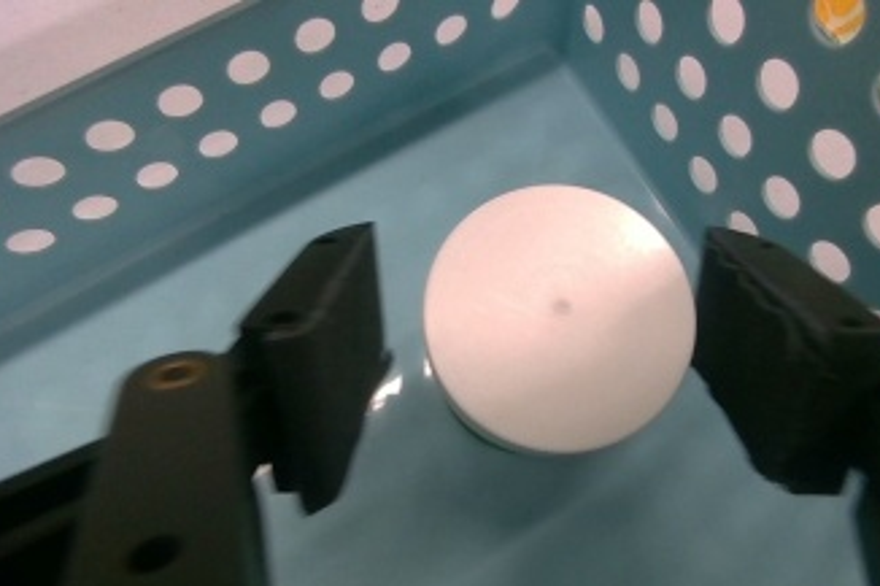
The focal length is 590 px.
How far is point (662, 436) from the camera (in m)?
0.136
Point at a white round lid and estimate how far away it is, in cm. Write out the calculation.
Position in the image: (557, 333)
Edge pixels: (425, 318), (695, 318)
Apparent size = 695 - 425 = 270 px
True size ≈ 4.0 cm
Distance from the camera = focal length * true size / apparent size = 590 * 4.0 / 270 = 8.7 cm
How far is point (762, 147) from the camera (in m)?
0.110
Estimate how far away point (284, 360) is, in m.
0.070
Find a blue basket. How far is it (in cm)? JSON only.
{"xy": [198, 149], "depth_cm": 12.7}
